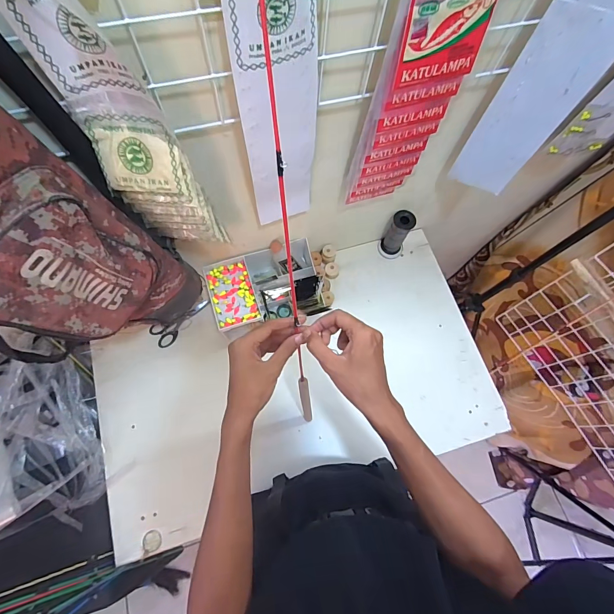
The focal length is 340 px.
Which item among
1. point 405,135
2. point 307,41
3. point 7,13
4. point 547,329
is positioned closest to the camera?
point 7,13

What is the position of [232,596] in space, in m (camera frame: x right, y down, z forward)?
(-0.081, 0.311, 0.368)

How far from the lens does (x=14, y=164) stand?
28.7 centimetres

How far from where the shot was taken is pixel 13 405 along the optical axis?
0.636 m

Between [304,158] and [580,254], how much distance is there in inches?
29.02

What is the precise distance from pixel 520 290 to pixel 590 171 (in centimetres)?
38.4

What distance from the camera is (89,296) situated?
412 millimetres

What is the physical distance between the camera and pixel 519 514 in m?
1.316

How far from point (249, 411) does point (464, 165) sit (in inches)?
20.75

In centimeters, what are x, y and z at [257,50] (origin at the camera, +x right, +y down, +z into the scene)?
(-4.6, -23.9, 31.9)

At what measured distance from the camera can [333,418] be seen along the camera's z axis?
0.705m

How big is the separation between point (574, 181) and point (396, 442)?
78.8 centimetres

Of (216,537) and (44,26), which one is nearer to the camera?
(44,26)

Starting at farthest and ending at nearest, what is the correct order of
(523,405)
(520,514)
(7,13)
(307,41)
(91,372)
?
(520,514) → (523,405) → (91,372) → (307,41) → (7,13)

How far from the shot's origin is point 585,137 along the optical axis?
2.053 feet

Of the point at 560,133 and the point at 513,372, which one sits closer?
the point at 560,133

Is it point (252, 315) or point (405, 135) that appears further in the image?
point (252, 315)

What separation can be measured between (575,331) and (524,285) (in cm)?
23.5

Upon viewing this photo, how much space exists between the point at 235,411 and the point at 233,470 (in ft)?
0.209

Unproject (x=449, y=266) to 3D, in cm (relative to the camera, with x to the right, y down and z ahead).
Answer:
(47.5, -13.6, 115.5)

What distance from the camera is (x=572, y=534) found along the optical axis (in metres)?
1.248

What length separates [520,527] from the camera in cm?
130.7

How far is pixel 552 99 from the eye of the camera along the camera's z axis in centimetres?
46.4
